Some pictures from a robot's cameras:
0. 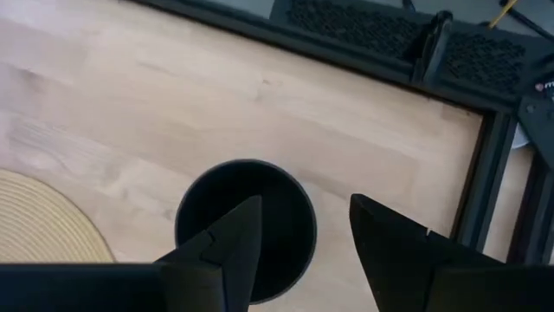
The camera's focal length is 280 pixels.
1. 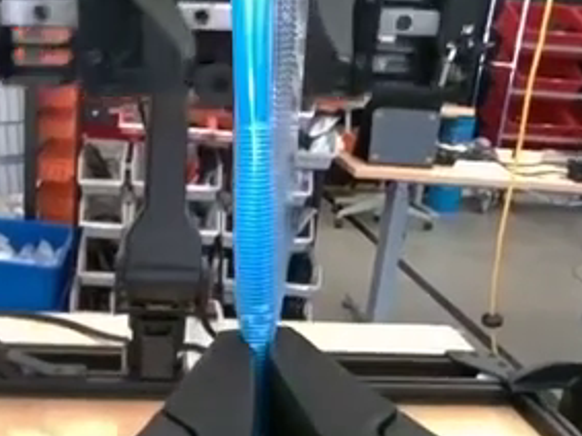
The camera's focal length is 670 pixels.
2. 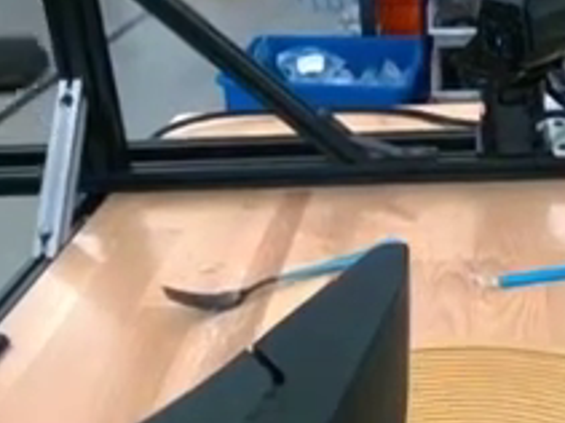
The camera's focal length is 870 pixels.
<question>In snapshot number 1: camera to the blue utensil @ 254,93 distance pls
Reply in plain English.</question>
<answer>About 9.5cm.</answer>
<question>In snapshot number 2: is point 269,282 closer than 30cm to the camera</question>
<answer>Nope.</answer>
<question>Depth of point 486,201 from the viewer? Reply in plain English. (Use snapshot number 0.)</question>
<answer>It's roughly 25.3cm from the lens.</answer>
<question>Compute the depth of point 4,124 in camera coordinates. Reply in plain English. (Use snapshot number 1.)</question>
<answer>Around 238.9cm.</answer>
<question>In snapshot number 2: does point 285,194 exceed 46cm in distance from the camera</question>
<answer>Yep.</answer>
